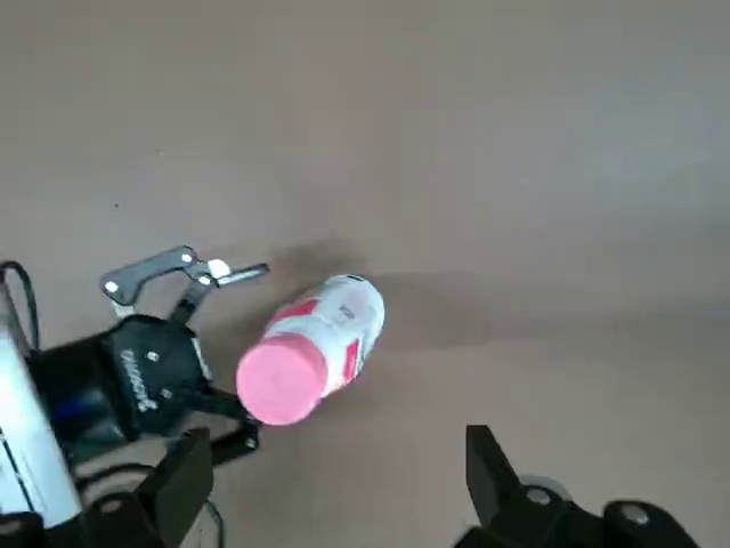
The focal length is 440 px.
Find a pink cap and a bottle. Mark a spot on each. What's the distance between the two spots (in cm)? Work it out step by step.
Pink cap: at (282, 371), depth ≈ 19.9 cm
Bottle: at (315, 345), depth ≈ 21.4 cm
Gap across the image ≈ 1.6 cm
Depth gap = 21.4 − 19.9 = 1.5 cm
Distance = √(gap across the image² + depth gap²) = √(1.6² + 1.5²) = 2.2 cm
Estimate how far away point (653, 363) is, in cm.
36.8
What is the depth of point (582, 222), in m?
0.363
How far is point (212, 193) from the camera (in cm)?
40.0
